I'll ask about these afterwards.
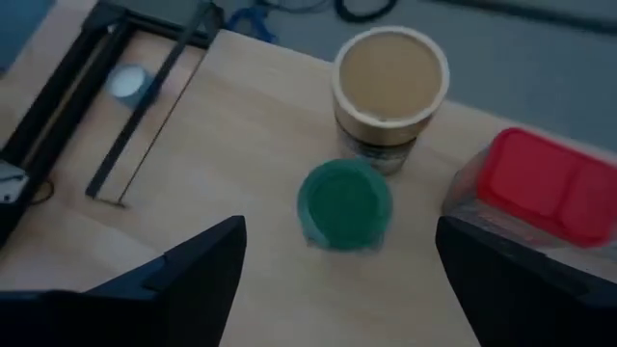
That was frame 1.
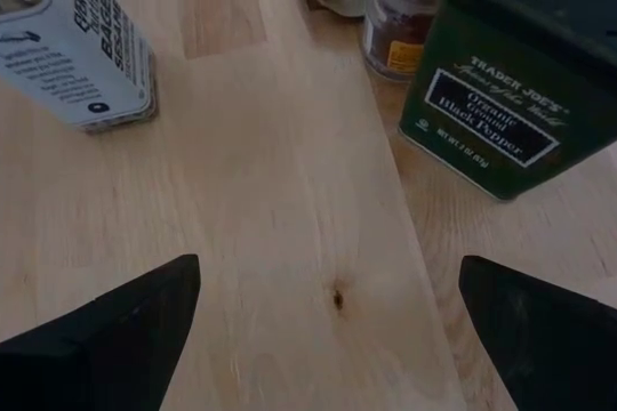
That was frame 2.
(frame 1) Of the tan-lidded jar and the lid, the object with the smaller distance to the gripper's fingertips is the lid.
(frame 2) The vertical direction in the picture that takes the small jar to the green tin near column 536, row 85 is down.
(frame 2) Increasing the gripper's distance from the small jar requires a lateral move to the left.
